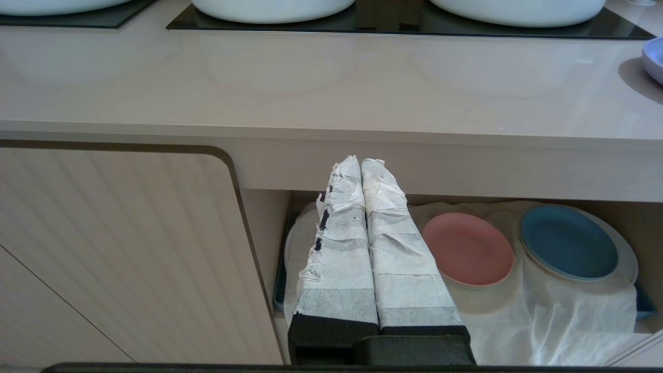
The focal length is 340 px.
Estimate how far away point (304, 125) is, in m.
0.361
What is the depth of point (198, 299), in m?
0.622
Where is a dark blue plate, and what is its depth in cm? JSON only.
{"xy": [567, 242], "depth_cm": 74.4}
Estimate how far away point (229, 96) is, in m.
0.403
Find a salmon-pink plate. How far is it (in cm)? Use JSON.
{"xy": [467, 248], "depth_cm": 74.8}
